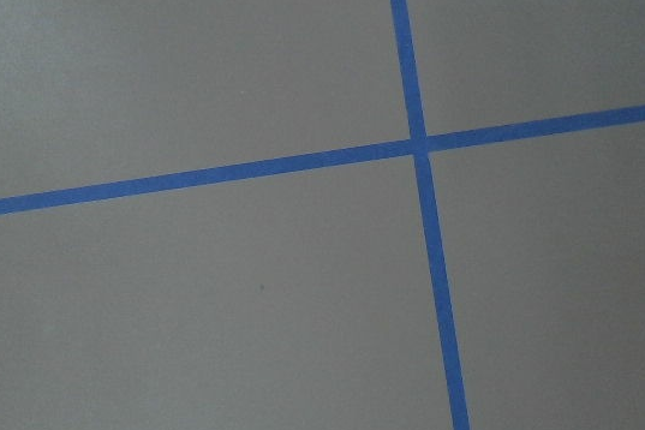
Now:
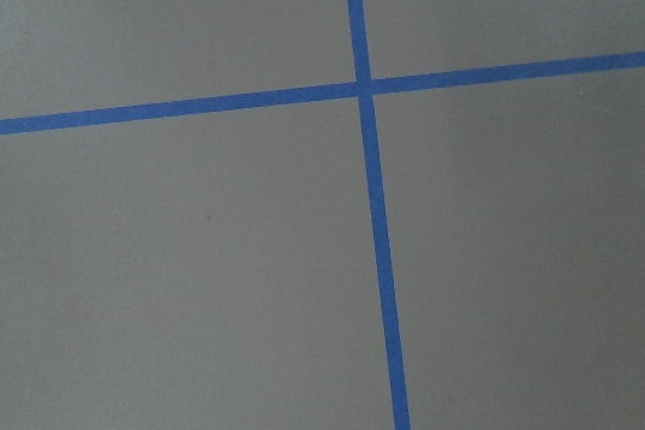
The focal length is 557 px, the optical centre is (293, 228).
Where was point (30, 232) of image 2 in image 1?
[81, 306]
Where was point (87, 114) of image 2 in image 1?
[133, 183]
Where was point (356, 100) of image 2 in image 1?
[410, 157]
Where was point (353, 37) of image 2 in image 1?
[405, 93]
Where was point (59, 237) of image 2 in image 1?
[110, 310]
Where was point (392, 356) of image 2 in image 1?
[457, 424]
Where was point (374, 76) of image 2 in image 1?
[428, 133]
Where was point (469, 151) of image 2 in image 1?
[531, 208]
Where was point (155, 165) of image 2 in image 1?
[205, 233]
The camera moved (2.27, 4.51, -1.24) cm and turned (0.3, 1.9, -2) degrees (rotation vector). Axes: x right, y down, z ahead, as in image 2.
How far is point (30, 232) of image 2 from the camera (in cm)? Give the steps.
Same point in image 1: (81, 306)
Lens distortion: small
With the camera's turn undone = (81, 306) rotated by (-0.3, -1.9, 2) degrees = (57, 302)
Shift in y = 302 - 232 = 70 px
Pixels from centre = 302 - 228 = 74 px
Depth = (focal length × move down - pixels from centre × move ahead) / shift = (557 × 4.51 - 74 × (-1.24)) / 70 = (2512.07 - (-91.76)) / 70 = 2603.83 / 70 = 37.2 cm
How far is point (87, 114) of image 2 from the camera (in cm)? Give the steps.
Same point in image 1: (133, 183)
Lens distortion: small
With the camera's turn undone = (133, 183) rotated by (-0.3, -1.9, 2) degrees = (115, 180)
Shift in y = 180 - 114 = 66 px
Pixels from centre = 180 - 228 = -48 px
Depth = (focal length × move down - pixels from centre × move ahead) / shift = (557 × 4.51 - (-48) × (-1.24)) / 66 = (2512.07 - 59.52) / 66 = 2452.55 / 66 = 37.2 cm
